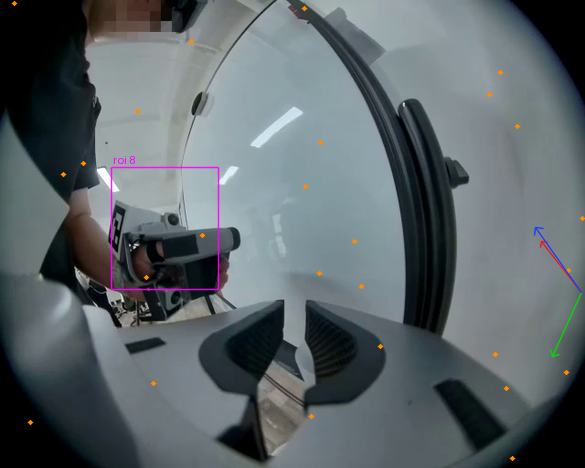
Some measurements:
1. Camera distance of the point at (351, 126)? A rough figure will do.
Approx. 4 inches
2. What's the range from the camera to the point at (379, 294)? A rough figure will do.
Approx. 5 inches
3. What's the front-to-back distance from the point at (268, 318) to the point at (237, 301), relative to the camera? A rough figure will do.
Approx. 12 inches
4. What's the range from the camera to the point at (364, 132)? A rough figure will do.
Approx. 4 inches
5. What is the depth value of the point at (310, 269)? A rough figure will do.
Approx. 7 inches
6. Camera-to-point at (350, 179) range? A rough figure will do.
Approx. 5 inches
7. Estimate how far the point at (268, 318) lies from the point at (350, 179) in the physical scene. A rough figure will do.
Approx. 5 inches
